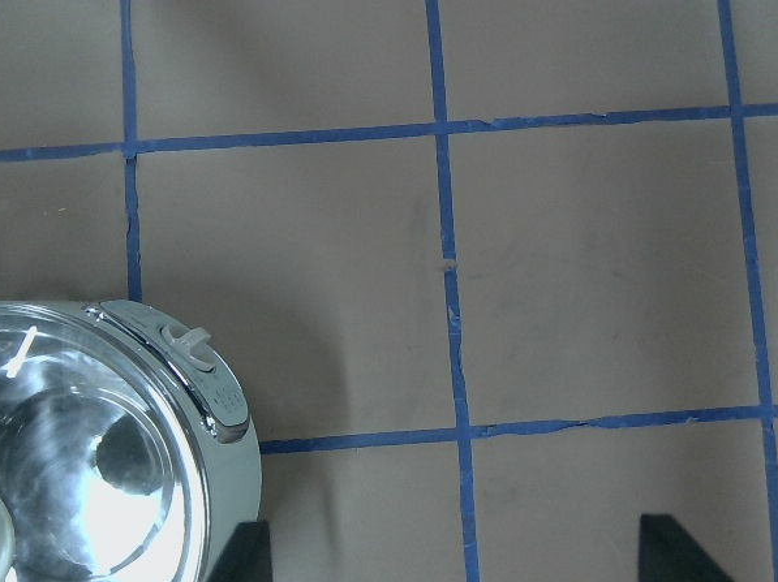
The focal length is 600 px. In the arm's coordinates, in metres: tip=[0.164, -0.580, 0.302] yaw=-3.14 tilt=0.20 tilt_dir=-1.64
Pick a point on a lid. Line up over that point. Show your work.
Lid: pixel (97, 491)
Going straight down, the gripper lands at: (418, 430)
Offset right in the picture ≈ -0.223 m
Offset up in the picture ≈ -0.035 m
Picture right, in the arm's axes = (cos(yaw), sin(yaw)) = (cos(-3.14), sin(-3.14)) = (-1.000, -0.002)
Picture up, in the arm's axes = (-sin(yaw), cos(yaw)) = (0.002, -1.000)
Move = offset right * picture right + offset up * picture up = -0.223 * (-1.000, -0.002) + (-0.035) * (0.002, -1.000) = (0.223, 0.035) m
Target = tip + move = (0.164, -0.580) + (0.223, 0.035) = (0.387, -0.545) m
Distance to move = sqrt(0.223^2 + 0.035^2) = 0.226 m
Lined up to begin with (within 0.02 m)? 0.226 >= 0.02, so no
